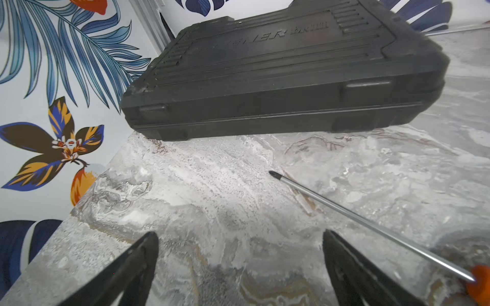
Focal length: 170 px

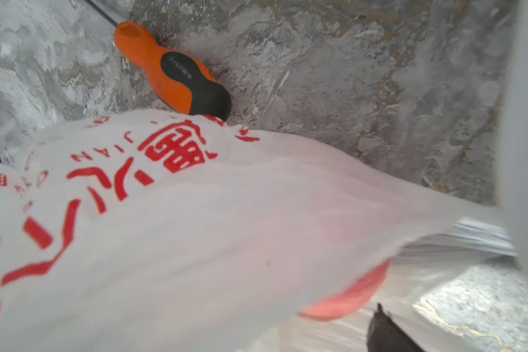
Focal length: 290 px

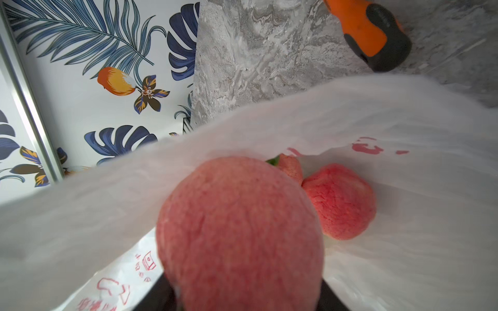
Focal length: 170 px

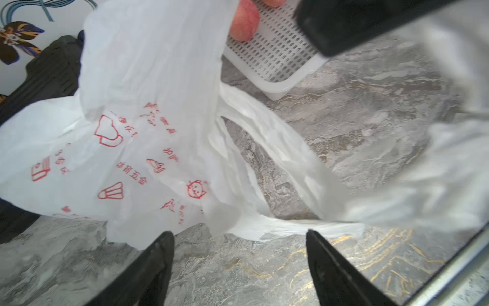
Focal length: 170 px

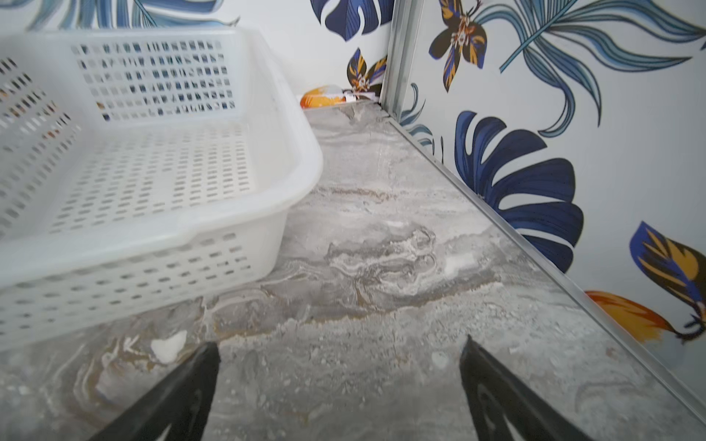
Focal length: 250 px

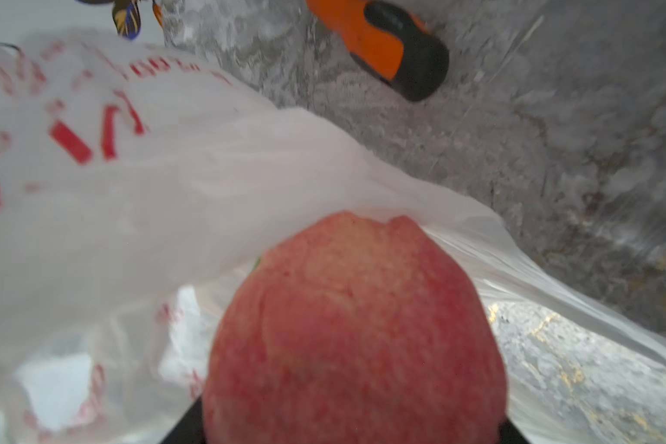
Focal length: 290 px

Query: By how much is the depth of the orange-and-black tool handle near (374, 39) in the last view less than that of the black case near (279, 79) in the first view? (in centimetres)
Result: 3.5
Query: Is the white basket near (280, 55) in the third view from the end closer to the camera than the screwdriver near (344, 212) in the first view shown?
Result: No.
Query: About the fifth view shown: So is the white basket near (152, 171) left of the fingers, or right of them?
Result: left
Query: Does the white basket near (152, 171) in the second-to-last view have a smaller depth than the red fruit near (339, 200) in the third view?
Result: No.
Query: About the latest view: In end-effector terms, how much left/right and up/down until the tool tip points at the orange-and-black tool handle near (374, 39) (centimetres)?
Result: right 1.3 / up 8.9
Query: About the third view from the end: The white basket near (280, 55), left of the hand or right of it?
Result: right
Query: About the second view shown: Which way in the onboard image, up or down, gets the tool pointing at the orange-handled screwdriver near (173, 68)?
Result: up
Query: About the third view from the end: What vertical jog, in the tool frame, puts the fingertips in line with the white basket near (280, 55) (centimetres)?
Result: up 8.1
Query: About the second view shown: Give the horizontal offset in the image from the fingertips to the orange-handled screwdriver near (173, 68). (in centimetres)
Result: left 4.5
